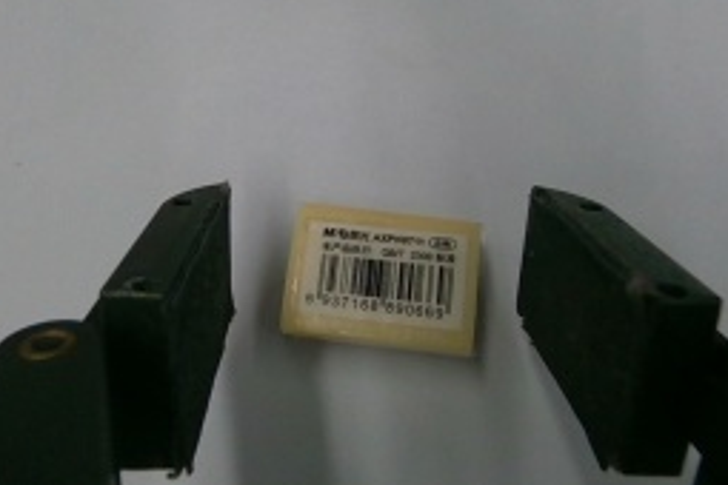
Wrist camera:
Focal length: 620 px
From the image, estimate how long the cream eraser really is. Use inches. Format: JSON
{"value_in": 1.2}
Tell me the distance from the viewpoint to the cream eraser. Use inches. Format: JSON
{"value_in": 4.1}
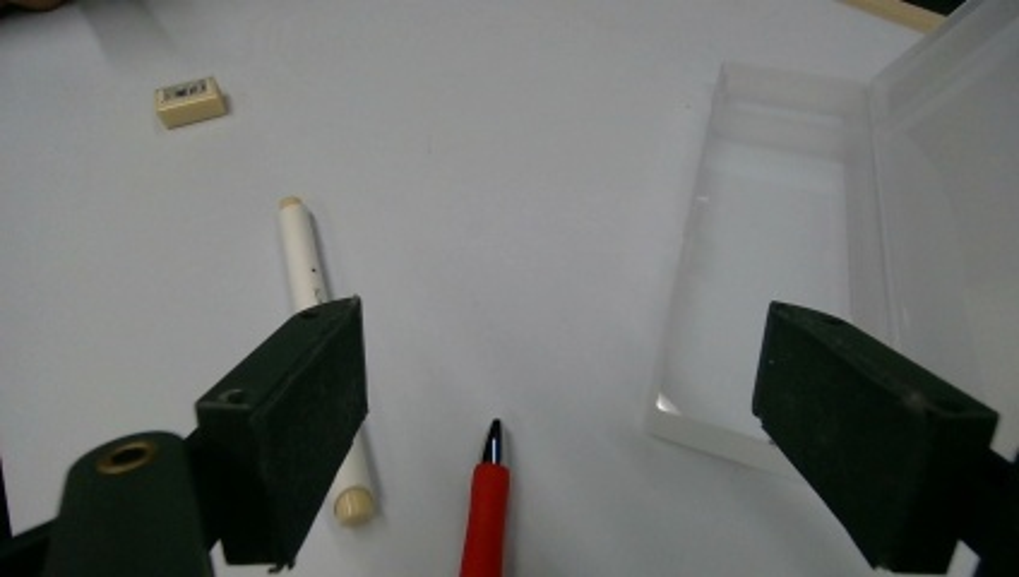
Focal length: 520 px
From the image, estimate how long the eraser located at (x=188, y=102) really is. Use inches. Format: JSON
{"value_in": 1.3}
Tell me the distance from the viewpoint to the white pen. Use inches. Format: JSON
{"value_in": 6.1}
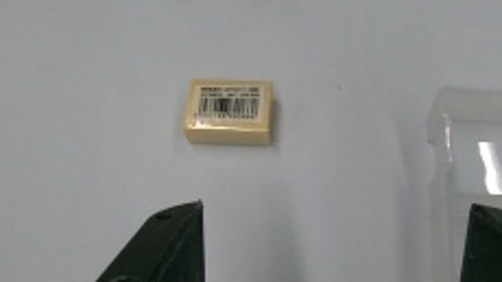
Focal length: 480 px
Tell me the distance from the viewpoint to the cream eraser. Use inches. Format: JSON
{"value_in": 7.1}
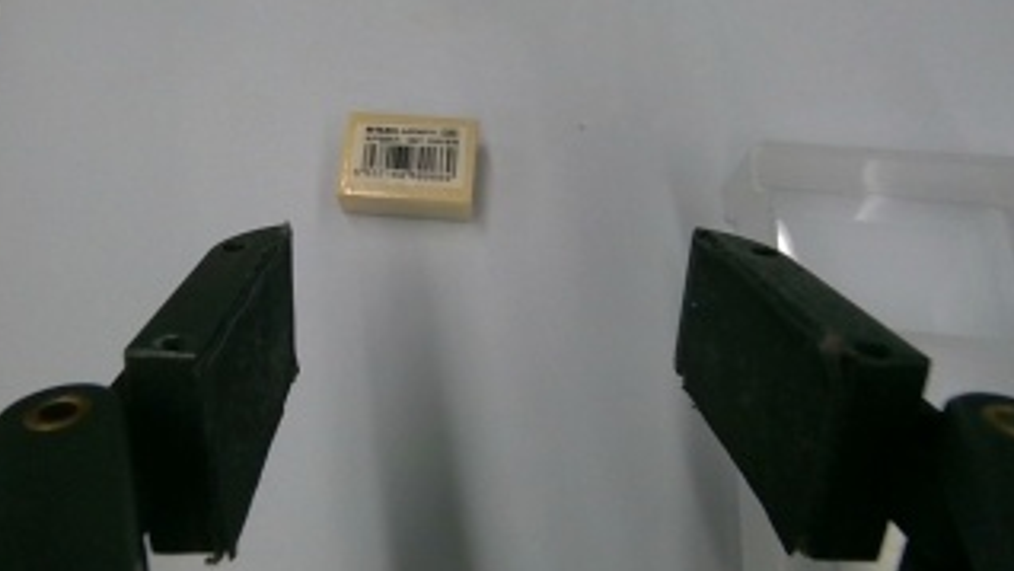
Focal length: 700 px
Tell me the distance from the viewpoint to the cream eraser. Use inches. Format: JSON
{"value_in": 6.5}
